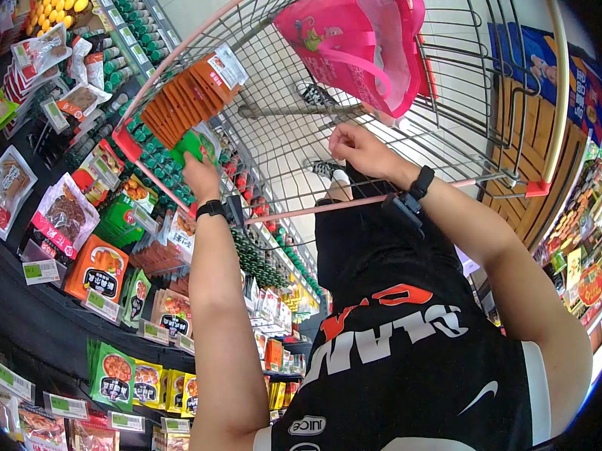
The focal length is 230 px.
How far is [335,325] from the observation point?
0.333m

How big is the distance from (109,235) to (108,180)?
299mm

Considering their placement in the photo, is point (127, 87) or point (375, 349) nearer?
point (375, 349)

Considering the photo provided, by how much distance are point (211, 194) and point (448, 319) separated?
0.472 meters

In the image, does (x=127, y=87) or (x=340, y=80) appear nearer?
(x=340, y=80)

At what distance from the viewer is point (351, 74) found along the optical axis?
386 millimetres

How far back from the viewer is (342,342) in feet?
0.926

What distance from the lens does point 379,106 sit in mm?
401

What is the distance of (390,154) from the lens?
330 millimetres

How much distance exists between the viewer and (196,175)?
1.516 ft

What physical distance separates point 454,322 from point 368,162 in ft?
0.863

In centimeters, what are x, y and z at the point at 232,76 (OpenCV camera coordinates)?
(-16.2, -36.4, 46.1)

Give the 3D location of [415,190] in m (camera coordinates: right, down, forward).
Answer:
(0.177, -0.052, 0.322)

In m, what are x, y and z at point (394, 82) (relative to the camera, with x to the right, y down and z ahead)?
(0.212, -0.307, 0.402)

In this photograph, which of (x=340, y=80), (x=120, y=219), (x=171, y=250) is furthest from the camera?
(x=171, y=250)

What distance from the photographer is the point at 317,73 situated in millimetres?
448

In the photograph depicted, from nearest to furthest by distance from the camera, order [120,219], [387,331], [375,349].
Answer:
[375,349]
[387,331]
[120,219]

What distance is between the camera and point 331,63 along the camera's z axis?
0.384 m

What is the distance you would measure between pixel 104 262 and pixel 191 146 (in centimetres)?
36.2

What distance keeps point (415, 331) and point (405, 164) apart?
9.45 inches

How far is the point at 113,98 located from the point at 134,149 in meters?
0.400

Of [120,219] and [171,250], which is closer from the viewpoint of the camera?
[120,219]

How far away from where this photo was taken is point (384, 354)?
21.2cm
